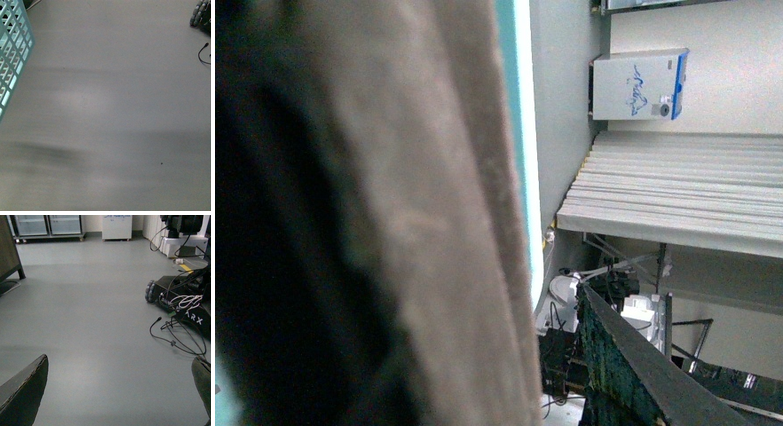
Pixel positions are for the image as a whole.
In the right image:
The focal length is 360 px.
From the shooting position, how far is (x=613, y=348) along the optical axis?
0.075m

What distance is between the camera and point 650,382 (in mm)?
64

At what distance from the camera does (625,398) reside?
0.234 ft

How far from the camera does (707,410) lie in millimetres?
58

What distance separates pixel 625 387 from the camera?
0.232 feet

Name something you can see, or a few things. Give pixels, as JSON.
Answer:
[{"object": "blurred brown band", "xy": [438, 178]}]

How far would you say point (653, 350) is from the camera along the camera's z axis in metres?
0.072

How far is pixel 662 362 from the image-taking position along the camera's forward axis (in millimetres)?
69
